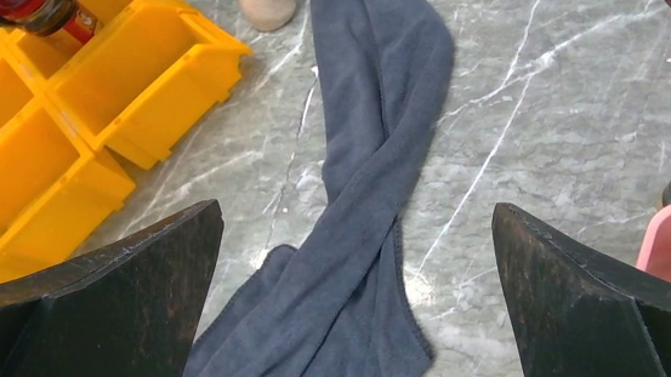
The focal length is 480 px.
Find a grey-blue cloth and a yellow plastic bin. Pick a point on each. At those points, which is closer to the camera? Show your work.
Grey-blue cloth: pixel (317, 346), depth ~ 37.5 cm
Yellow plastic bin: pixel (155, 93), depth ~ 45.7 cm
Comparison: 37.5 < 45.7
Closer: grey-blue cloth
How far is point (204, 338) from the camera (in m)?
0.411
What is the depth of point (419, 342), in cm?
35.8
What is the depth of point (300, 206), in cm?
44.7
